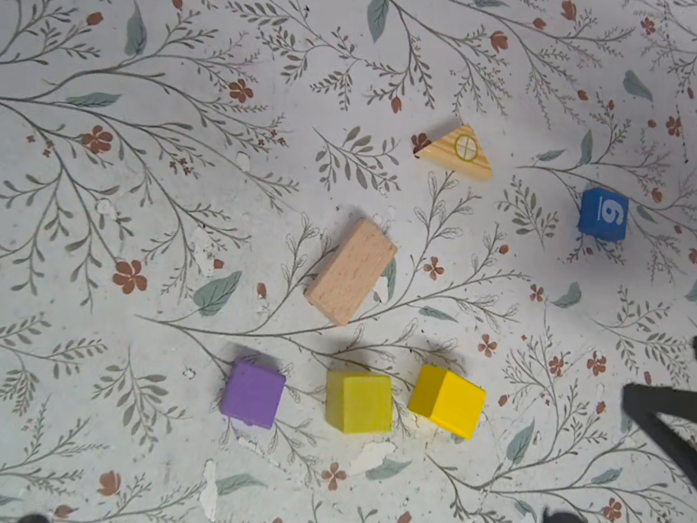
> Once the picture is given a quarter turn to the right, is the purple cube at pixel 253,386 positioned higher or lower than the tan triangle?
a: lower b: higher
b
> If the robot kept only the right half of the image, would the tan triangle still be visible?
a: no b: yes
b
> After a left-right flip of the image, is the purple cube at pixel 253,386 to the left or right of the yellow cube at pixel 446,399?
a: right b: left
a
